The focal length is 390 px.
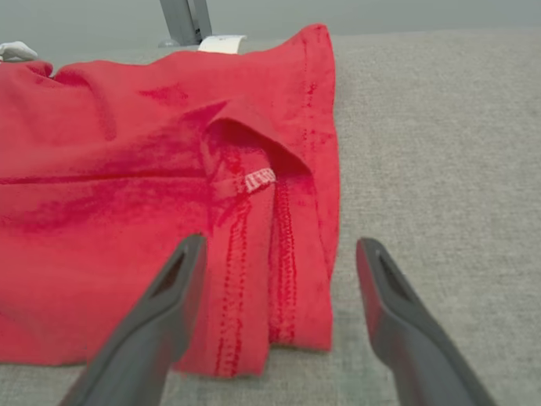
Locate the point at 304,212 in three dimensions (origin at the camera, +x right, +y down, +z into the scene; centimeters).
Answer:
(1.4, 0.4, 15.0)

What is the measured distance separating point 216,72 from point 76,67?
0.092 m

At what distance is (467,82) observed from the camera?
22.7cm

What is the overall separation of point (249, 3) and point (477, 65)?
400 millimetres

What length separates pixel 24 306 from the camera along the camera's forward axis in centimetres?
12.7

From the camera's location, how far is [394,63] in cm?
25.4

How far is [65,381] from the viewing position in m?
0.124

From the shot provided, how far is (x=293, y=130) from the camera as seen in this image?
190 millimetres

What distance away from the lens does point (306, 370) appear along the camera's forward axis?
0.118 metres

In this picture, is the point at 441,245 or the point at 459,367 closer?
the point at 459,367

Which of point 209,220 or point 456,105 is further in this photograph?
point 456,105

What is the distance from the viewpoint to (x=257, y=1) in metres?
0.551

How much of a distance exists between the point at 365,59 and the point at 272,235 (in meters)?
0.172

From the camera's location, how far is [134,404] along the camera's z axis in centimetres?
6.3

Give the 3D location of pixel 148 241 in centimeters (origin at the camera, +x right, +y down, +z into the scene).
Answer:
(-4.5, 1.4, 14.4)

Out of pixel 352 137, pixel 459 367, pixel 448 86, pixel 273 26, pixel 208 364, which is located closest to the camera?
pixel 459 367

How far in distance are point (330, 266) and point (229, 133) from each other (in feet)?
0.208

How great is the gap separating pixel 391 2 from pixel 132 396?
594mm

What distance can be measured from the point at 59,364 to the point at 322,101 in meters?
0.165

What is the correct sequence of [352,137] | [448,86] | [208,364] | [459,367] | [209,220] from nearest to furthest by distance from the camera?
[459,367]
[208,364]
[209,220]
[352,137]
[448,86]

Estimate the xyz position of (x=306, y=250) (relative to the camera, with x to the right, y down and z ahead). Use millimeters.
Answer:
(13, 17, 140)

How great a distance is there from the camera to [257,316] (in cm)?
12.0

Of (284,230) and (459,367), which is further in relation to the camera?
(284,230)
